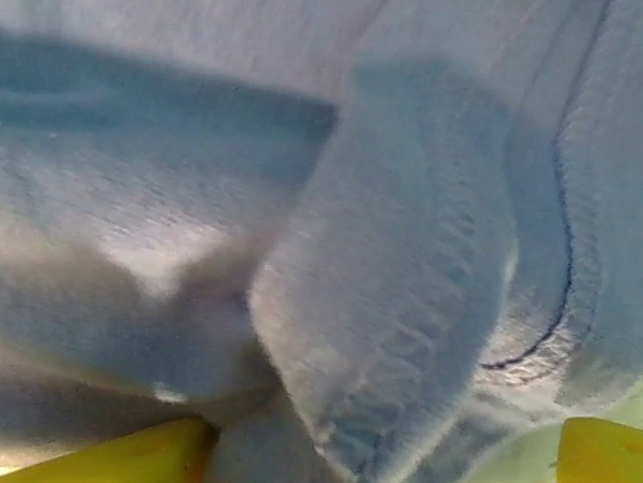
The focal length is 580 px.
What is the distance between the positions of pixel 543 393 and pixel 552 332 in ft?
0.037

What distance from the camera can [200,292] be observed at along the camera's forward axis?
91mm

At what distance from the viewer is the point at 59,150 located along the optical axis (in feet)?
0.277

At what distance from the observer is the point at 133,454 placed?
0.268 ft

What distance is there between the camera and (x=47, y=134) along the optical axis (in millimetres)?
85

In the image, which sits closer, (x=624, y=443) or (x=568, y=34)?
(x=624, y=443)

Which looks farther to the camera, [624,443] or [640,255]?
[640,255]

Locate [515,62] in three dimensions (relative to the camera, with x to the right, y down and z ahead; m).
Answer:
(0.033, -0.031, 0.096)

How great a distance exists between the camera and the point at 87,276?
0.284 ft

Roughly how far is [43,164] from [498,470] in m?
0.093

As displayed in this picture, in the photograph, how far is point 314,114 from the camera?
0.093 metres

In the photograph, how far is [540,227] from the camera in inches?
3.60

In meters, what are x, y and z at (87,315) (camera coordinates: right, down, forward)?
(-0.034, 0.011, 0.088)

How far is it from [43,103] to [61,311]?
0.030m

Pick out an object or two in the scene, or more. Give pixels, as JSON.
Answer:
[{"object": "shirt", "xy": [390, 242]}]

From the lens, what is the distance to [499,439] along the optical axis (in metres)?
0.098

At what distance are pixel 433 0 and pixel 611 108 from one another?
1.50 inches
